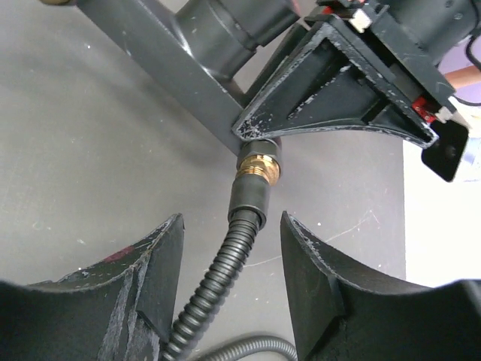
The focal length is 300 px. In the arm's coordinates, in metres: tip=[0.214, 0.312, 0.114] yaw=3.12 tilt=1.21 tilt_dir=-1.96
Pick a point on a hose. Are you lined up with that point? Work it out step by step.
Hose: at (224, 274)
Spot straight below the gripper: (233, 222)
Gap right in the picture: about -0.014 m
Gap up in the picture: about -0.023 m
Picture right, in the arm's axes = (cos(yaw), sin(yaw)) = (cos(3.12), sin(3.12)) = (-1.000, 0.022)
Picture up, in the arm's axes = (-sin(yaw), cos(yaw)) = (-0.022, -1.000)
Move = gap right * picture right + gap up * picture up = -0.014 * (-1.000, 0.022) + (-0.023) * (-0.022, -1.000) = (0.015, 0.023) m
Target = tip + move = (0.214, 0.312) + (0.015, 0.023) = (0.229, 0.335) m
Distance to move = sqrt(0.015^2 + 0.023^2) = 0.027 m
Lined up (within 0.02 m)? 0.027 >= 0.02, so no
